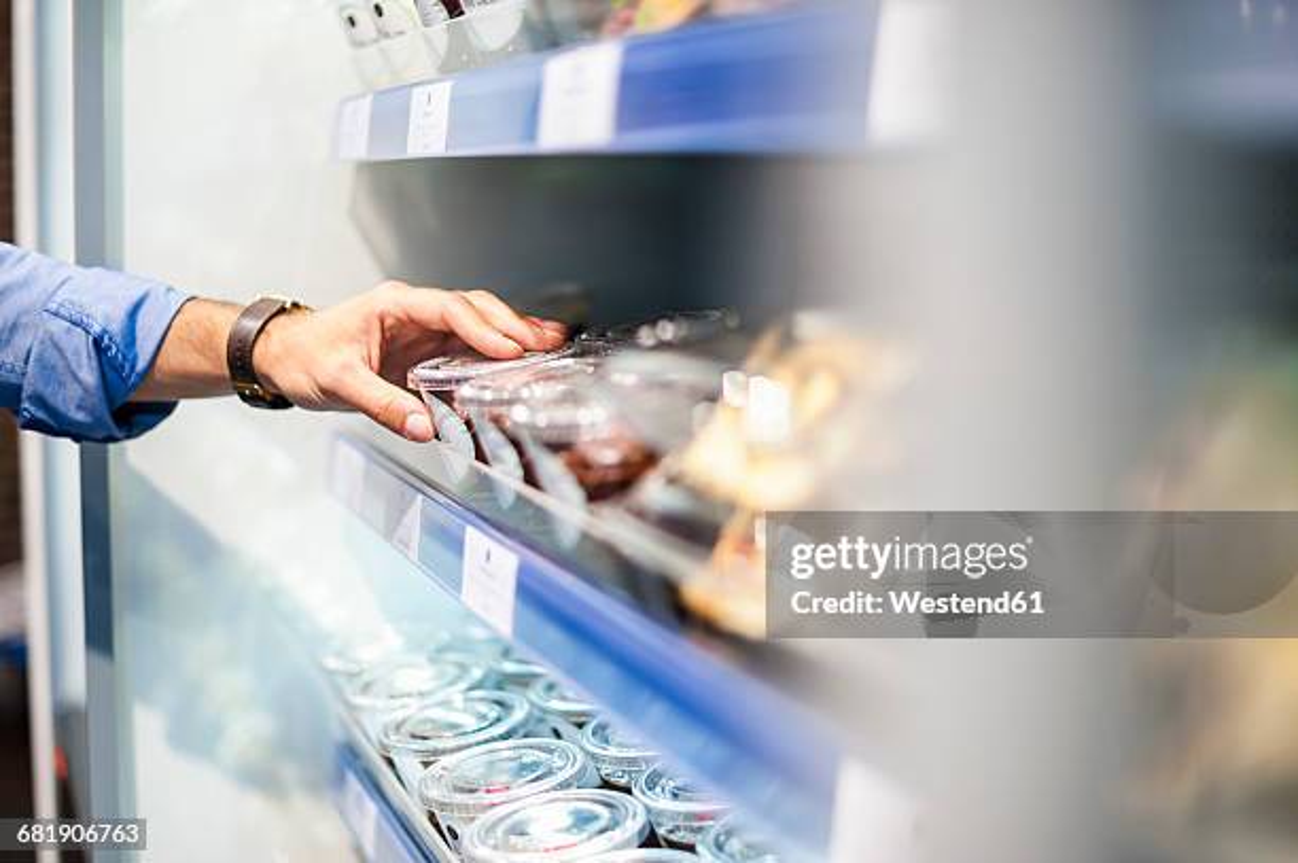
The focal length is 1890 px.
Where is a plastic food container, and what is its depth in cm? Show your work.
Pixel: (499, 779)
Edges: (421, 802), (584, 755)
Span in pixels = sqrt((584 - 421)^2 + (802 - 755)^2) = 170 px
True span: about 10.2 cm
Depth = focal length * true span / span in pixels = 1890 * 10.2 / 170 = 113.4 cm
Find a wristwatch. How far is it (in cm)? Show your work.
Pixel: (247, 344)
Edges: (247, 403), (261, 297)
Span in pixels = sqrt((261 - 247)^2 + (403 - 297)^2) = 107 px
True span: about 6.6 cm
Depth = focal length * true span / span in pixels = 1890 * 6.6 / 107 = 116.6 cm
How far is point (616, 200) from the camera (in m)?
1.432
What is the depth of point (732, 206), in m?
1.419
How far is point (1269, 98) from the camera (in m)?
0.747
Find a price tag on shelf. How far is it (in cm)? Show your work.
Pixel: (488, 579)
Edges: (474, 529), (505, 637)
Span in pixels = sqrt((505 - 474)^2 + (637 - 529)^2) = 112 px
True span: about 5.9 cm
Depth = focal length * true span / span in pixels = 1890 * 5.9 / 112 = 99.6 cm
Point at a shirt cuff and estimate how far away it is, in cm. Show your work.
Pixel: (98, 357)
Edges: (62, 435), (134, 276)
Span in pixels = sqrt((134 - 62)^2 + (435 - 276)^2) = 175 px
True span: about 11.0 cm
Depth = focal length * true span / span in pixels = 1890 * 11.0 / 175 = 118.8 cm
